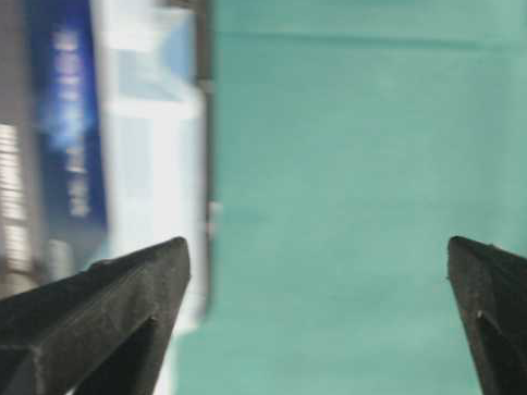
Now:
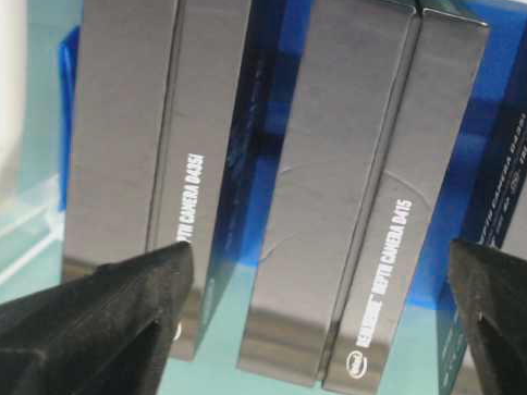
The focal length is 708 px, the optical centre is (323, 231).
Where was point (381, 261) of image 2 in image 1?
out of view
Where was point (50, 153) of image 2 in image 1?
out of view
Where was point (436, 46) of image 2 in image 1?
out of view
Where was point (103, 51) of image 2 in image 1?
out of view
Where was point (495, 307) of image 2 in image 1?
on the gripper
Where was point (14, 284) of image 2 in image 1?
out of view
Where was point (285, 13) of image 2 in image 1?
out of view
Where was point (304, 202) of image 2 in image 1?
out of view
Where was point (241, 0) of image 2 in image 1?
out of view
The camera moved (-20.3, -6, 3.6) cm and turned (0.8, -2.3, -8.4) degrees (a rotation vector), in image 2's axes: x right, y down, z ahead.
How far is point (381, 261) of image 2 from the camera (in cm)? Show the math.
In image 1: out of view, so can't triangulate
Depth ≈ 24.5 cm
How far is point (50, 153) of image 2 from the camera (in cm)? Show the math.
In image 1: out of view, so can't triangulate
Depth ≈ 32.0 cm
